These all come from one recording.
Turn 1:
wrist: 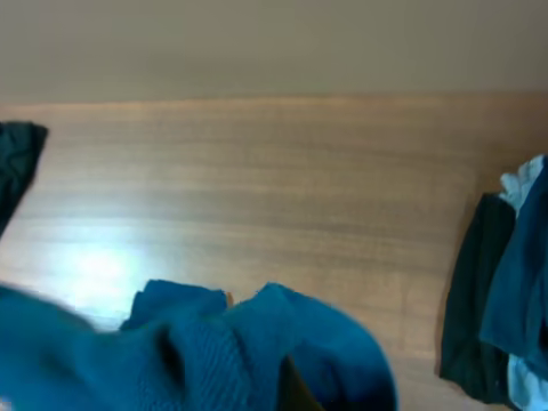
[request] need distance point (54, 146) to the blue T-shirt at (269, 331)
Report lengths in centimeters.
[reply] About 71 centimetres
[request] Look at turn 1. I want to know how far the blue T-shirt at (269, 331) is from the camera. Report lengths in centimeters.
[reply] About 8 centimetres
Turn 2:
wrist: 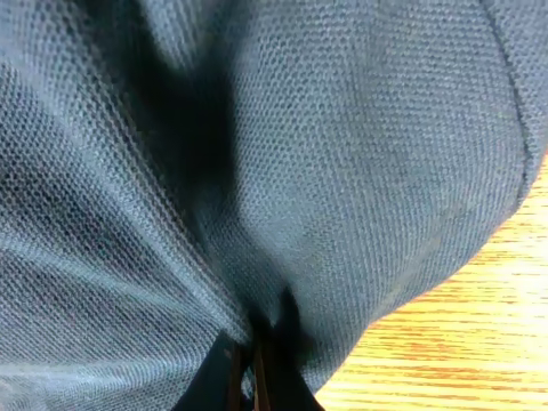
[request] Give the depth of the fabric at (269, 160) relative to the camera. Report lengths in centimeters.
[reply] About 9 centimetres
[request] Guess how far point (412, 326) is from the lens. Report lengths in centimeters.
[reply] About 12 centimetres
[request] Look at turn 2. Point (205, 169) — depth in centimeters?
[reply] About 10 centimetres
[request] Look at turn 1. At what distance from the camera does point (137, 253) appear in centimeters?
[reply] About 55 centimetres
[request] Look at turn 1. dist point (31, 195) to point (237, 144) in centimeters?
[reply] About 37 centimetres
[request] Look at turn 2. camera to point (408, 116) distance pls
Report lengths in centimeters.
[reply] About 9 centimetres
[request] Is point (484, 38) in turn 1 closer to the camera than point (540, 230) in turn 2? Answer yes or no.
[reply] No
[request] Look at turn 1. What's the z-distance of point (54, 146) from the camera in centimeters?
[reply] About 65 centimetres
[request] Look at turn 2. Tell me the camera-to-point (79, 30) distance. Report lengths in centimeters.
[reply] About 8 centimetres
